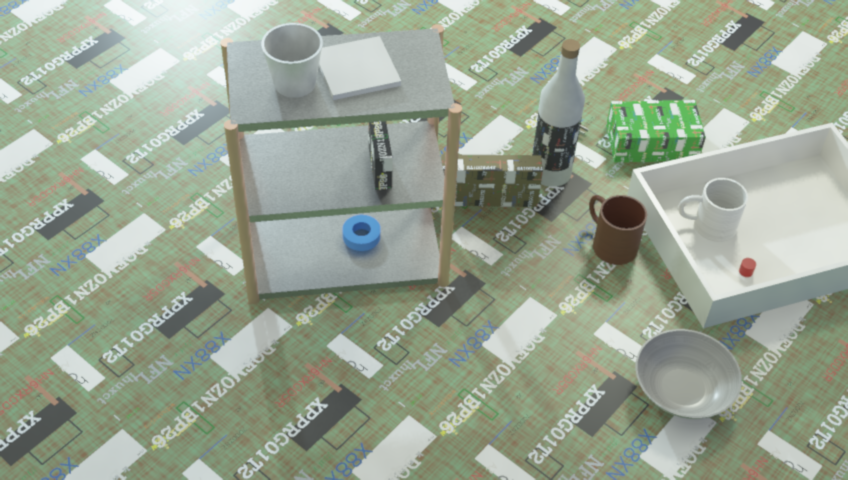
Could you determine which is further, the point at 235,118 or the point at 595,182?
the point at 595,182

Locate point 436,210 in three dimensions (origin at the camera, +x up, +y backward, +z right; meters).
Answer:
(0.052, -2.114, 0.022)

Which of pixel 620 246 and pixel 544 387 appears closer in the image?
pixel 544 387

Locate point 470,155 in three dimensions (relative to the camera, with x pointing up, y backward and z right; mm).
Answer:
(147, -2073, 81)

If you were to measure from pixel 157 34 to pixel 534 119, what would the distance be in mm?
775

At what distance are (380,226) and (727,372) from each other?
62.7 cm

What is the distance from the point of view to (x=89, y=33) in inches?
94.03

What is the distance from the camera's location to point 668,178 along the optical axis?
2.127 metres

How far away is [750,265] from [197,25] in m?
1.183

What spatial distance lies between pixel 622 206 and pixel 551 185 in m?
0.163

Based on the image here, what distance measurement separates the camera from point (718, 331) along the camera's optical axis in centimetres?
196.2

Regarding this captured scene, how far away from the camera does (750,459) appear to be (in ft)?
5.938

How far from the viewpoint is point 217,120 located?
7.354 ft

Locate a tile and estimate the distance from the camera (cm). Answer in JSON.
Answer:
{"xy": [357, 68], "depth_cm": 173.2}

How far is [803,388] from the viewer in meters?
1.895

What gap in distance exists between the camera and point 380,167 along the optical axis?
1.819m

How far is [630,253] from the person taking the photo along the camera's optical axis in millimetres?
2029

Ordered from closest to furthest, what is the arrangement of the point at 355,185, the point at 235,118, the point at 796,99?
1. the point at 235,118
2. the point at 355,185
3. the point at 796,99
